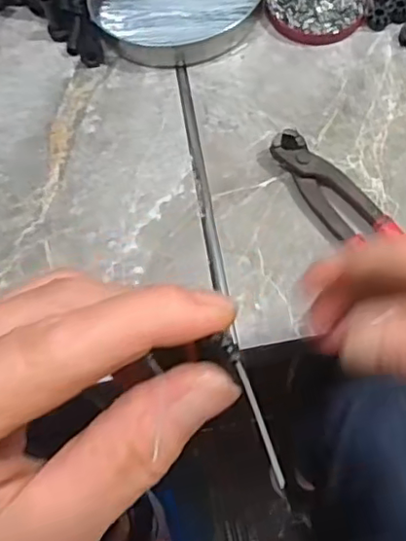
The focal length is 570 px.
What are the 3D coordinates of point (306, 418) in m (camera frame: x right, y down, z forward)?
(0.096, 0.135, 0.524)

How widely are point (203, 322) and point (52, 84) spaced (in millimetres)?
363

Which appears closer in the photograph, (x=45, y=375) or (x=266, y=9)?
(x=45, y=375)

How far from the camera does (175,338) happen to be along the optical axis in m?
0.139

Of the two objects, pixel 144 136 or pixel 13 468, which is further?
pixel 144 136

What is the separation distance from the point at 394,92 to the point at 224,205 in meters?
0.161

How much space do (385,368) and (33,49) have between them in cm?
37.5

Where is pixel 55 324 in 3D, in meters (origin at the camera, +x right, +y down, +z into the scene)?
(-0.033, 0.012, 0.136)

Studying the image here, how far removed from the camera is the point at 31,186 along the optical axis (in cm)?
42.0

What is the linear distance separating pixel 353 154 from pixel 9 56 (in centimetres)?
27.9

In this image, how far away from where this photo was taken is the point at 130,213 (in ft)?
1.330

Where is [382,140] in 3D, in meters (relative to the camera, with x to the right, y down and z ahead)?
(0.133, -0.096, 0.411)

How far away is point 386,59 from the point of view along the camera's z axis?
17.10 inches

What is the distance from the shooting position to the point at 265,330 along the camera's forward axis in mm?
370

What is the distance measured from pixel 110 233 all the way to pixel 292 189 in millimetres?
130

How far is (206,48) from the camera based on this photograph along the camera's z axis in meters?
0.447

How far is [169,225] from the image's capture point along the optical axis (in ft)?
1.314

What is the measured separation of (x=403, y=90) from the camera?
0.425 m

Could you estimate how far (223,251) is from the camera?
15.37 inches

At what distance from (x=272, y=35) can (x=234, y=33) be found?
30 millimetres
